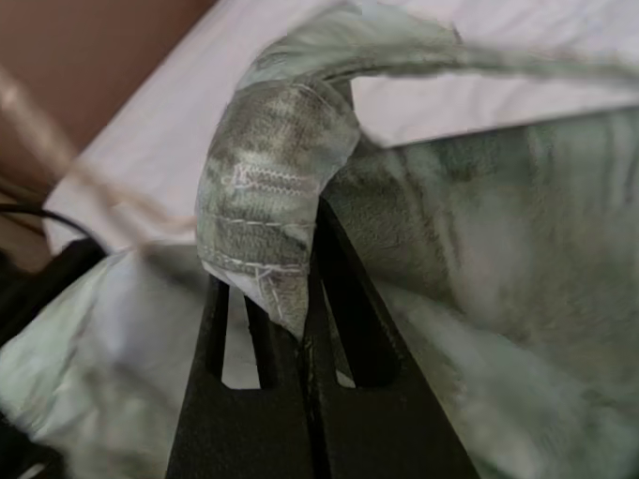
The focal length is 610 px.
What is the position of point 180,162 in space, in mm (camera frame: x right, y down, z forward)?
(-175, -96, 737)

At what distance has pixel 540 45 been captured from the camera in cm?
56.8

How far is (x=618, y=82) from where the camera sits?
1.706ft

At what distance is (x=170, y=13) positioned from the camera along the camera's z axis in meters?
1.590

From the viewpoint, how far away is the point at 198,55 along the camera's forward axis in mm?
818

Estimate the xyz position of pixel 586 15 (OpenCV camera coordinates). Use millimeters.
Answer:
(231, -197, 560)

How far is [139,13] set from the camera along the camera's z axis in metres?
1.544

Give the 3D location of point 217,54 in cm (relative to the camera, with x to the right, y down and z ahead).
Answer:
(-13.9, -24.8, 79.4)

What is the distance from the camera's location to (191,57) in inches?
32.45

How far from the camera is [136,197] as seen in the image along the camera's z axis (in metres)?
0.749

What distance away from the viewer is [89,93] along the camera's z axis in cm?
157.9

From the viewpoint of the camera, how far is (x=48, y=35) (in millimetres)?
1439
